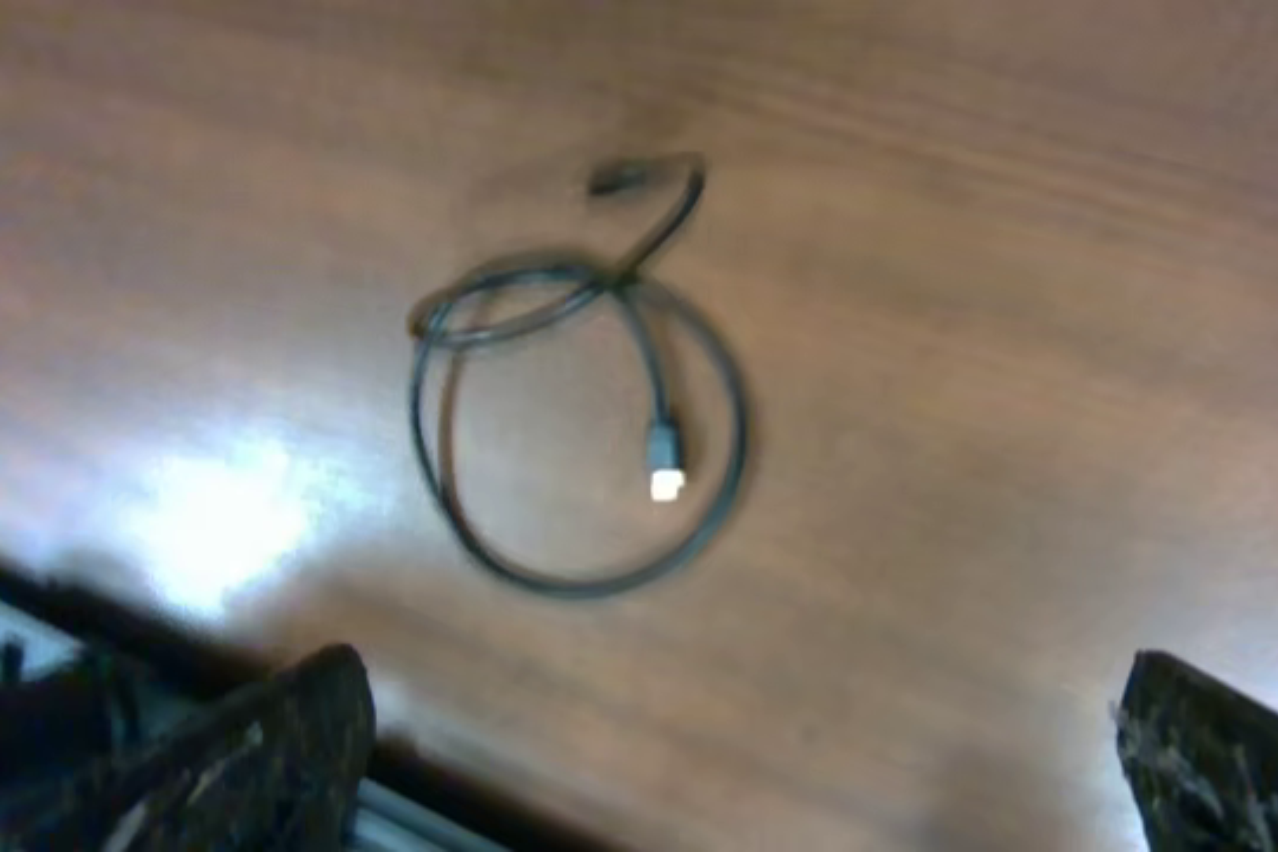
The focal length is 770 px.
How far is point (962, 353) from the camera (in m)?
0.303
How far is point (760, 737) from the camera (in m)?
0.324
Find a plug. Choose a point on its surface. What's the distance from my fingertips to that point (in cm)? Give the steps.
Where the fingertips would meet: at (747, 704), depth: about 9.5 cm
Plug: at (663, 446), depth: about 32.7 cm
Ahead = object depth - fingertip depth = 32.7 - 9.5 = 23.2 cm
Right of the fingertips: about -3.6 cm
Down from the fingertips: about -2.5 cm
Distance = sqrt(ahead^2 + right^2 + down^2) = sqrt(23.2^2 + (-3.6)^2 + (-2.5)^2) = 23.6 cm
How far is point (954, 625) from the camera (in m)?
0.303
